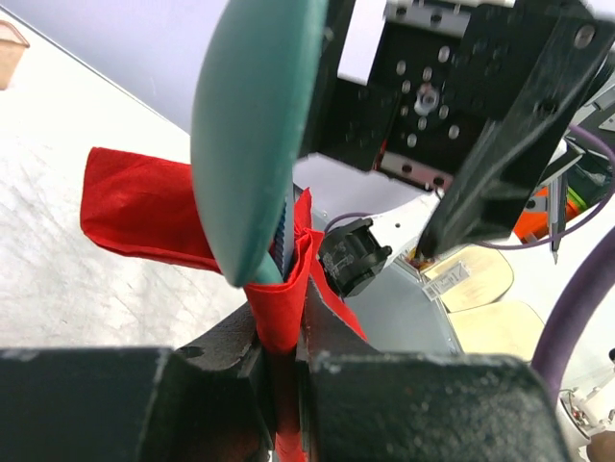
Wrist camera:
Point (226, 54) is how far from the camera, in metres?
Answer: Approx. 0.063 metres
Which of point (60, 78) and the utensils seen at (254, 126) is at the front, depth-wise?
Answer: The utensils seen at (254, 126)
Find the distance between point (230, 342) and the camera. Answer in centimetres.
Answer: Approx. 7.9 centimetres
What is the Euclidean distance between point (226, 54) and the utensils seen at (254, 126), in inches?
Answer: Approx. 0.6 inches
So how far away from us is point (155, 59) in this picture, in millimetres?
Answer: Approx. 616 millimetres
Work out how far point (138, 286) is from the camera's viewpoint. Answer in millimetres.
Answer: Approx. 388 millimetres
